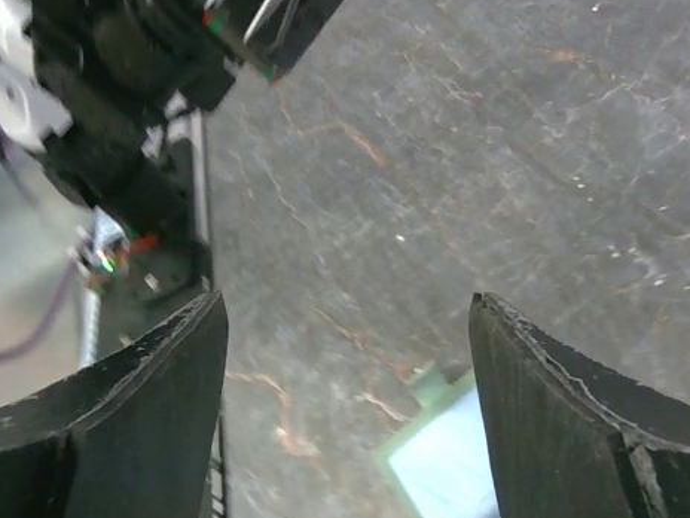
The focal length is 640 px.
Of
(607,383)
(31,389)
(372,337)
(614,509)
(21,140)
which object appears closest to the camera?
(614,509)

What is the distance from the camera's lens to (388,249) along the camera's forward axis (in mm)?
479

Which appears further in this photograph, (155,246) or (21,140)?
(155,246)

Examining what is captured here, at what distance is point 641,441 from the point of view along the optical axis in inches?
2.65

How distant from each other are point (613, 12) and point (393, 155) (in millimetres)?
213

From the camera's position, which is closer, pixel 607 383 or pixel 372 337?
pixel 607 383

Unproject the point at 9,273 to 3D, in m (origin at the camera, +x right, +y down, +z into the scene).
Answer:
(-0.354, 0.014, 0.682)

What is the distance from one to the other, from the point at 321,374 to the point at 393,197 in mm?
151

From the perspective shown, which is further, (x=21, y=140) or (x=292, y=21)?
(x=21, y=140)

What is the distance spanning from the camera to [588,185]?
432 millimetres

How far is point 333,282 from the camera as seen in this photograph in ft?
1.59

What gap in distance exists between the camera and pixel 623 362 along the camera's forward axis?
0.36 metres

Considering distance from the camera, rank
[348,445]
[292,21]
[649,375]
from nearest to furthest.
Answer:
1. [292,21]
2. [649,375]
3. [348,445]

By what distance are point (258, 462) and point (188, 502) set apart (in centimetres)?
33.1

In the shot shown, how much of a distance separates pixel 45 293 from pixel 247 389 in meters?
0.29

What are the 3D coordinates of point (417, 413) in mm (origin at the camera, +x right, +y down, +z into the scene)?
(45, 94, 399)

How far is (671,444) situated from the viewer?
0.212ft

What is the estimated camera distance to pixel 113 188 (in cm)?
53.7

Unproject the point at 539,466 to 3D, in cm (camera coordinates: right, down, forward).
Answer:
(2.9, 3.1, 9.6)

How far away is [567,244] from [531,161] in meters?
0.08

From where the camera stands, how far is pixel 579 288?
396mm

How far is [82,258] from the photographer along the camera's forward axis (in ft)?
2.06
